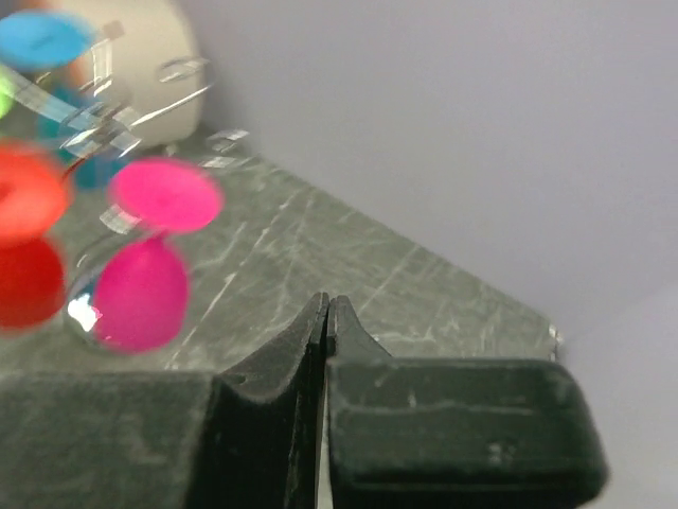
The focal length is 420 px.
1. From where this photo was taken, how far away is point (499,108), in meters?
0.614
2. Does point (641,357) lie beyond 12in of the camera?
Yep
